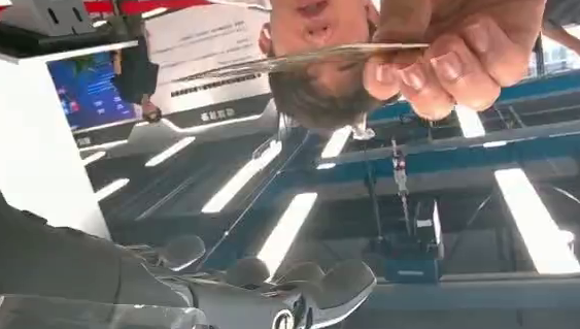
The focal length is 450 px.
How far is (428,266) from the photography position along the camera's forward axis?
2.13 metres

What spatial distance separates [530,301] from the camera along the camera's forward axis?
7.238 feet

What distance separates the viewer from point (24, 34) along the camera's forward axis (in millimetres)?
1193

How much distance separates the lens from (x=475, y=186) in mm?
3441

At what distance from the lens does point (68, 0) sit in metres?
1.28

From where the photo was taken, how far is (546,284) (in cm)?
216.4

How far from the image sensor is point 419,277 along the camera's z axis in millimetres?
2171

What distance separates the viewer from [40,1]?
1.19 metres

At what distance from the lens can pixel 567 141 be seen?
11.271ft
